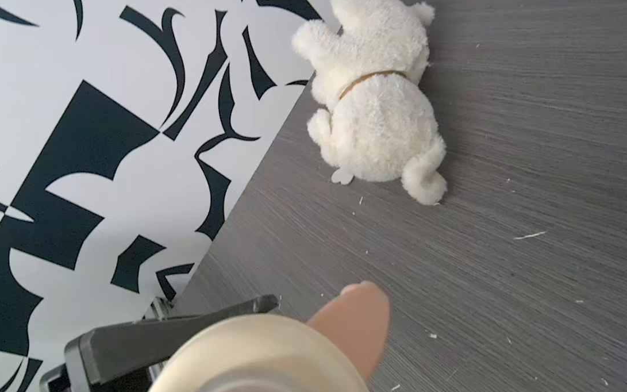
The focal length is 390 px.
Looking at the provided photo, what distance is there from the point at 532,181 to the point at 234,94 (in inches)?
19.11

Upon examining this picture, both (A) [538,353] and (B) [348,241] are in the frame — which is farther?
(B) [348,241]

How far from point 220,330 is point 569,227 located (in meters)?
0.341

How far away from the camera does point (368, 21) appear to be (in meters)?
0.468

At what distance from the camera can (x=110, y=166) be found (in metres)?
0.594

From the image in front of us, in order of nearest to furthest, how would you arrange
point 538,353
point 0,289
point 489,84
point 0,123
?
point 538,353 → point 489,84 → point 0,123 → point 0,289

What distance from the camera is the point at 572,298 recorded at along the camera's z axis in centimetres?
31.7

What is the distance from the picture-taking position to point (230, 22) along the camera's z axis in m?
0.639

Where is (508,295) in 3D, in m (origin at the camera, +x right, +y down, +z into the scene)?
(0.162, 0.079, 0.344)

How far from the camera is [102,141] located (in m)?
0.576

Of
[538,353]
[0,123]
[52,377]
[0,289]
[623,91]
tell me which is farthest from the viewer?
[0,289]

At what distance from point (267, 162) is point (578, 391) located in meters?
0.497

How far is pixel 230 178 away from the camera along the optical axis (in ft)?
2.393

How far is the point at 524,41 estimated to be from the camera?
0.445 meters

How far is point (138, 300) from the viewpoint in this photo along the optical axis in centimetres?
70.0

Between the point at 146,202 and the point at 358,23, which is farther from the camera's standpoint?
the point at 146,202

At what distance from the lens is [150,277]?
69.9 cm

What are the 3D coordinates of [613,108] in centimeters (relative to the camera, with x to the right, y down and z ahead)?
(25.1, -6.8, 36.0)

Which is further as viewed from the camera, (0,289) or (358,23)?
(0,289)

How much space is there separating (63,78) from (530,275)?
0.609 metres

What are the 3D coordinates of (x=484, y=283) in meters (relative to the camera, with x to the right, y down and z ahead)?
(0.149, 0.074, 0.360)

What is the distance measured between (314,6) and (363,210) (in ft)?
1.364

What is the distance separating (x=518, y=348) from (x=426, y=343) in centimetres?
7.5
